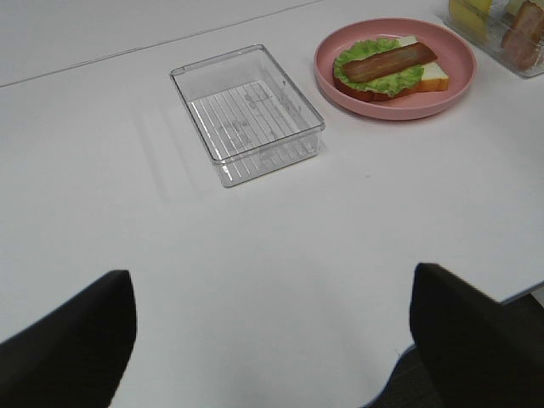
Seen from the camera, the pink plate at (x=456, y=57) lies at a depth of 0.579 metres.
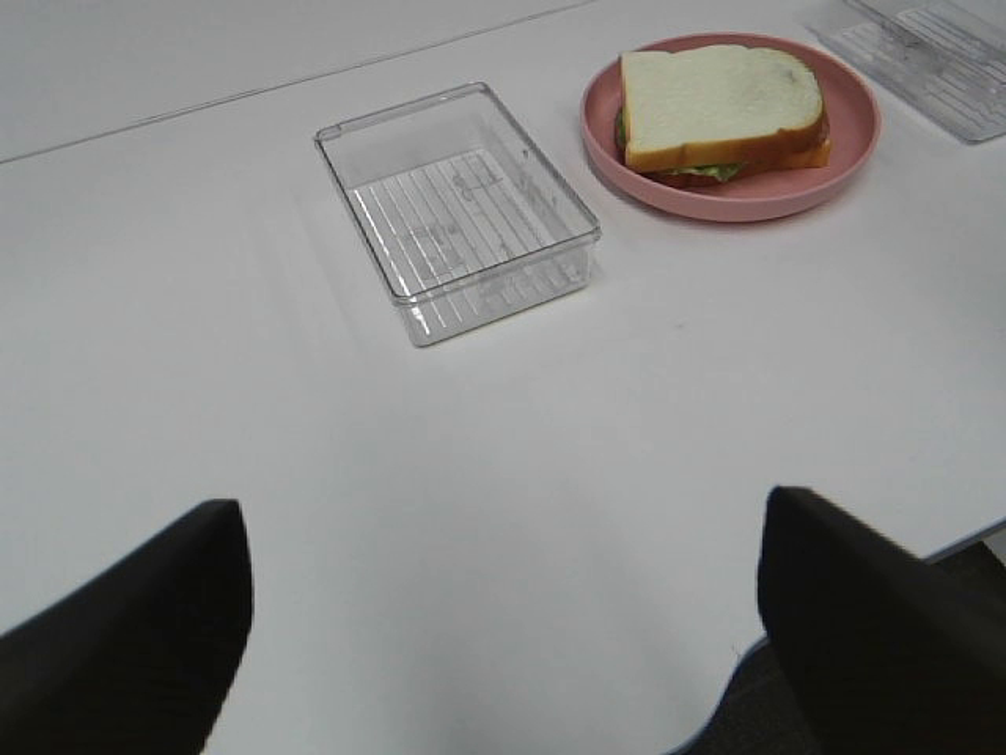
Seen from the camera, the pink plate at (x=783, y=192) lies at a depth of 0.538 metres.
